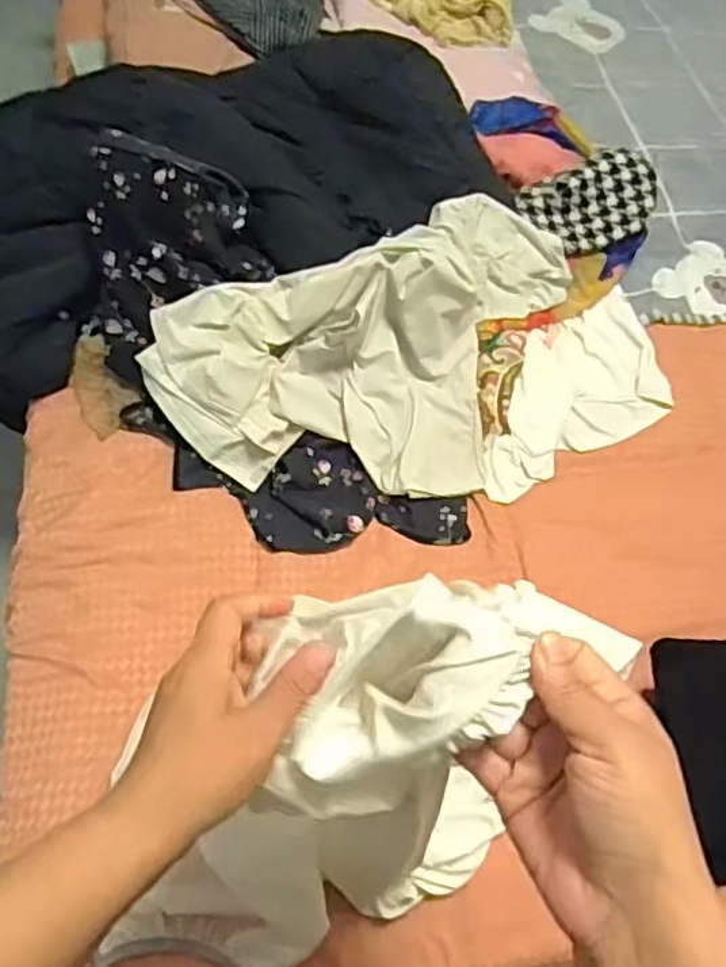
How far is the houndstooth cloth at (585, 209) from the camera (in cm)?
99.7
